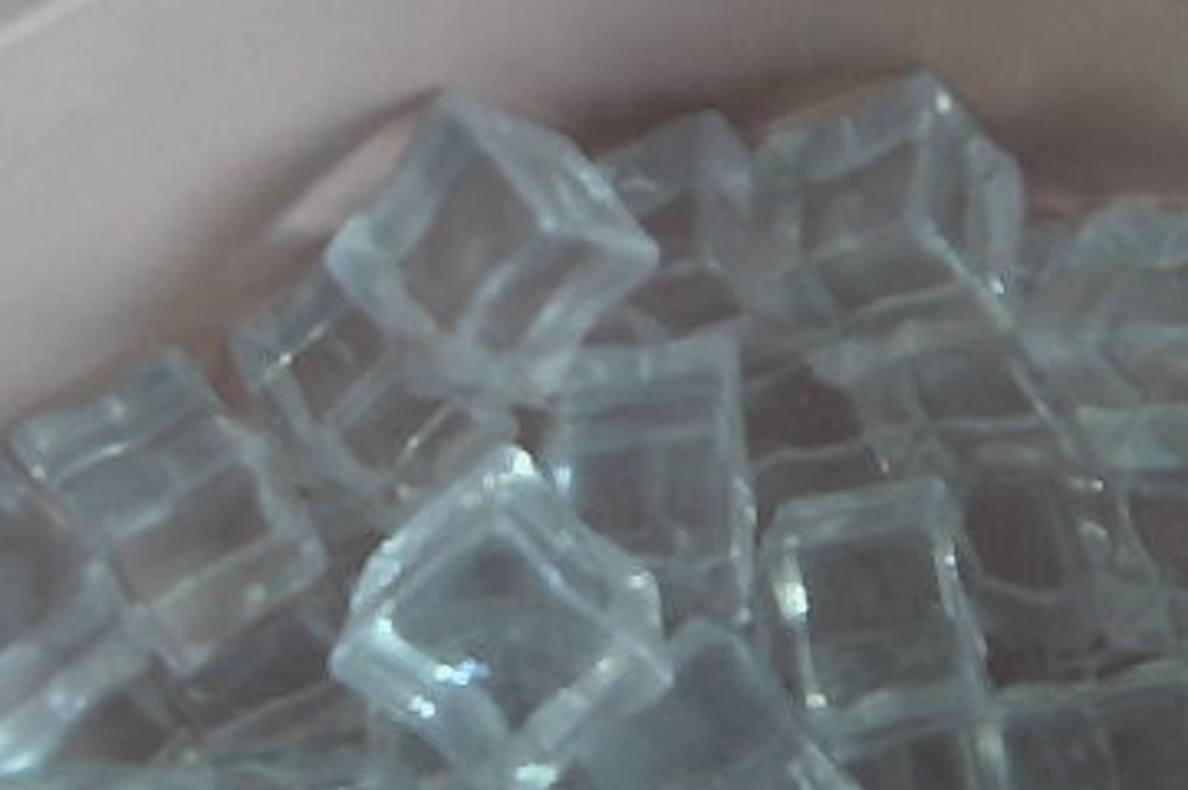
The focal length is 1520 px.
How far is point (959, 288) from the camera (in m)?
0.15
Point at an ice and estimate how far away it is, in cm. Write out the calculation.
Pixel: (501, 633)
Endpoints: (397, 534), (595, 722)
Size in pixels = sqrt((595 - 397)**2 + (722 - 534)**2) = 273 px
Physical size ~ 2.8 cm
Distance = focal length * physical size / size in pixels = 1520 * 2.8 / 273 = 15.6 cm
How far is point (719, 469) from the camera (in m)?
0.16
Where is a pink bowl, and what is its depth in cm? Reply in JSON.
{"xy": [41, 195], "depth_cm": 12.7}
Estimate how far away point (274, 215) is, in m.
0.15
